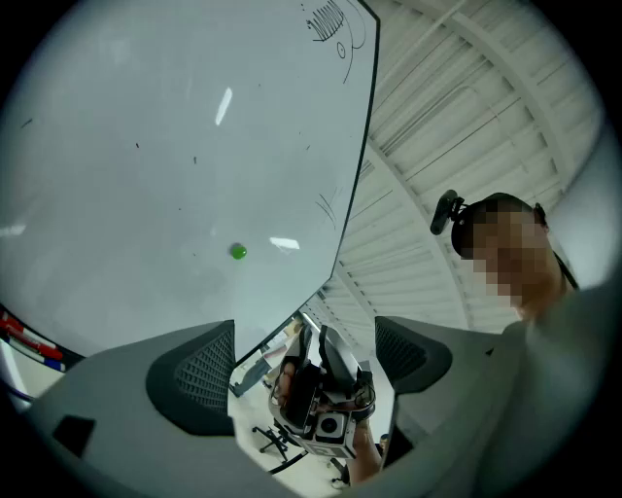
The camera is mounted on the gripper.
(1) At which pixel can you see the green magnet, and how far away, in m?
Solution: 239,252, 0.3m
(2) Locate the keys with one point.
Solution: not found
